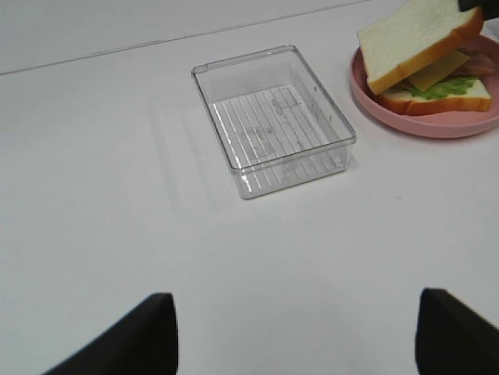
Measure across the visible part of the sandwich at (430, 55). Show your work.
Physical size ≈ 14.8 cm
Edges: (364, 60), (479, 53)
Size in the image = sqrt((479 - 364)^2 + (60 - 53)^2) = 115 px
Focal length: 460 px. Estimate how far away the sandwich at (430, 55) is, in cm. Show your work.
Depth = focal length * physical size / size in the image = 460 * 14.8 / 115 = 59.2 cm
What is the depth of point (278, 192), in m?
0.481
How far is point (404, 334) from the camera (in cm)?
37.5
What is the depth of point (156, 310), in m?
0.104
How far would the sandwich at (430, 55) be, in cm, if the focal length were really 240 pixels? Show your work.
Depth = focal length * physical size / size in the image = 240 * 14.8 / 115 = 30.9 cm
